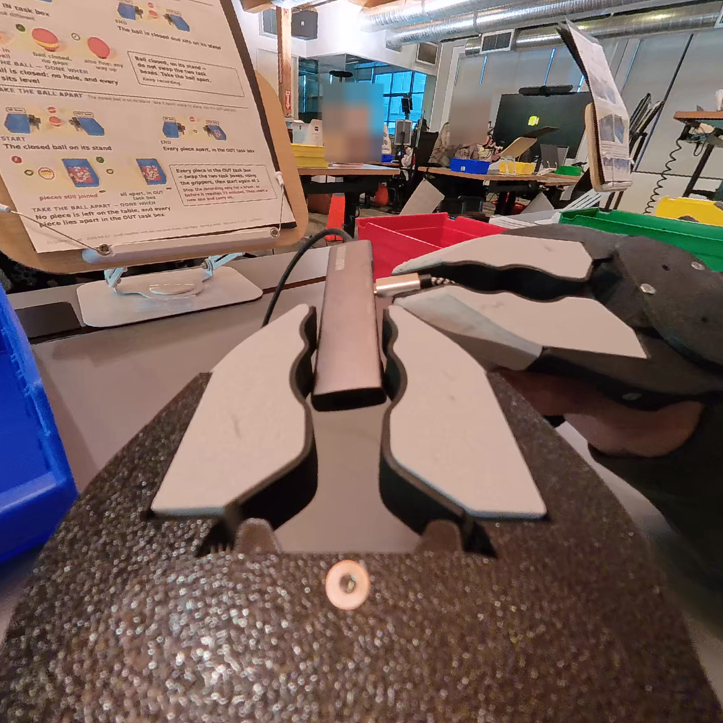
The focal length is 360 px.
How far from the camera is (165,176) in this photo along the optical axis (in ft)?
1.225

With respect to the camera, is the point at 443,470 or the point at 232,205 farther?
the point at 232,205

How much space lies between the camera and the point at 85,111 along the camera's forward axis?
1.073 feet

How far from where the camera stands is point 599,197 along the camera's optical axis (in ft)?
3.385

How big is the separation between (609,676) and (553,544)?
17mm

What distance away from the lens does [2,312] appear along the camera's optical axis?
23.8 centimetres

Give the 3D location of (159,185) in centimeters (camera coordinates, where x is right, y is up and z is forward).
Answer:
(-22.1, 19.4, 36.9)

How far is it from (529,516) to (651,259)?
0.160 m

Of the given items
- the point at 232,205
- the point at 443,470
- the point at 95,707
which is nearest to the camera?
the point at 95,707

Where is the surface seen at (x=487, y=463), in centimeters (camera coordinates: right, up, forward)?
(2.5, -2.0, 7.3)

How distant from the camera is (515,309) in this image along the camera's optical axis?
13.7cm

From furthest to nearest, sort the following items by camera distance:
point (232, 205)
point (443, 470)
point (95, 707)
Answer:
point (232, 205), point (443, 470), point (95, 707)

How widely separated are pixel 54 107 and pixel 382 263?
1.356 ft

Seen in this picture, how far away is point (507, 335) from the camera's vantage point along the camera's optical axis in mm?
131

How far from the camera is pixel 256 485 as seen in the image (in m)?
0.067

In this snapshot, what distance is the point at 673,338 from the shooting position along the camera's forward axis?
13.7 centimetres

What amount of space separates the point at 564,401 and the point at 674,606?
0.125 meters

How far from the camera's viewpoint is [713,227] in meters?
0.694

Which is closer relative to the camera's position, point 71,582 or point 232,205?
point 71,582

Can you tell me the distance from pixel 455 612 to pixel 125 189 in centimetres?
44.5

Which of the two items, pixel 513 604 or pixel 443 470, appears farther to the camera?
pixel 443 470

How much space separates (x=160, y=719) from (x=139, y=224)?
417 millimetres

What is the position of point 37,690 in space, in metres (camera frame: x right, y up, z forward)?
(-0.039, -0.039, 0.044)
